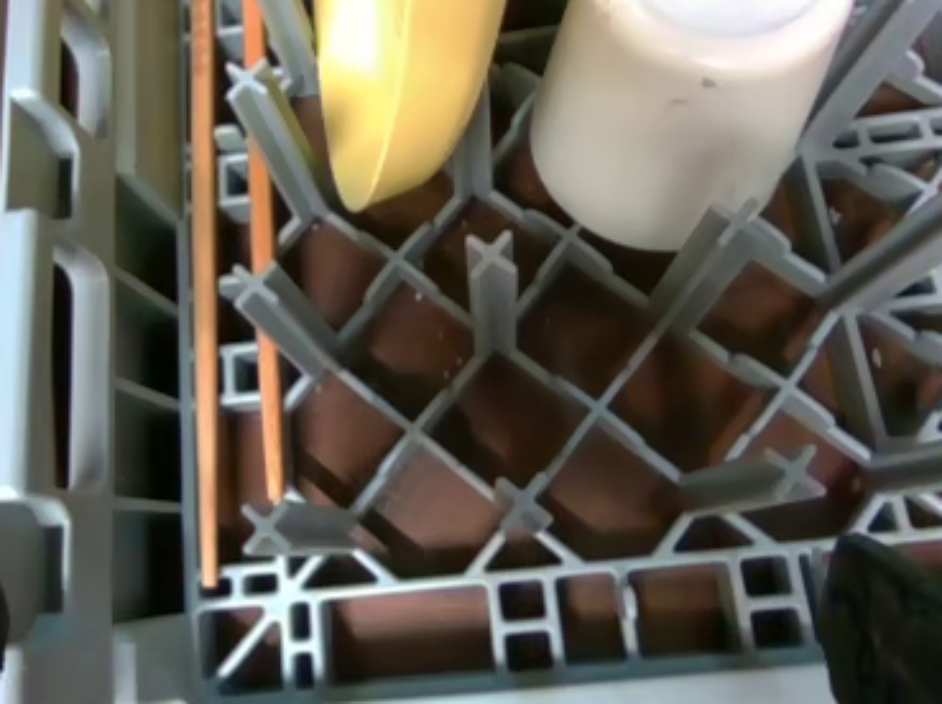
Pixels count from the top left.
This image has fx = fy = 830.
Ignoring sideways offset, the plate at <404, 8> is ahead of the fingertips along the approach axis by 7.7cm.
From the hand camera's perspective, the plate at <404, 8> is offset from the gripper centerline by 5.9cm up.
Centering the tool tip on the plate at <404, 8> calls for a sideways translation of 0.1cm right.
